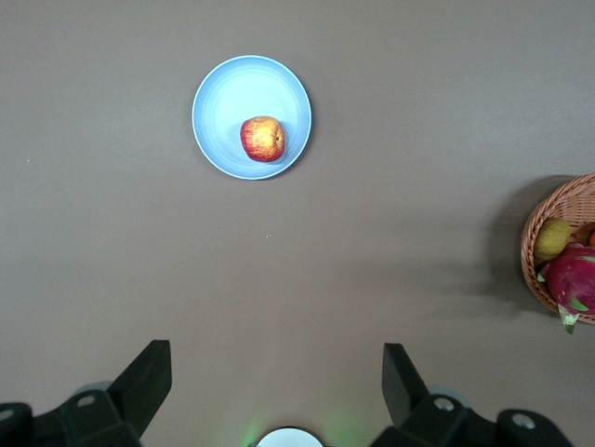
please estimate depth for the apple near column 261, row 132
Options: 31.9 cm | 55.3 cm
55.3 cm
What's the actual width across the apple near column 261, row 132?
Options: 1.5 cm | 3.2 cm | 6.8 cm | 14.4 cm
6.8 cm
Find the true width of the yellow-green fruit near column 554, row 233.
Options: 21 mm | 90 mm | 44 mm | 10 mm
44 mm
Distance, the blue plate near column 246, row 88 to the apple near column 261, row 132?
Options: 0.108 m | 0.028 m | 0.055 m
0.108 m
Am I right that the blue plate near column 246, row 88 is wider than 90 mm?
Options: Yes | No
Yes
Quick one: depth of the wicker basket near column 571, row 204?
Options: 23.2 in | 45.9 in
23.2 in
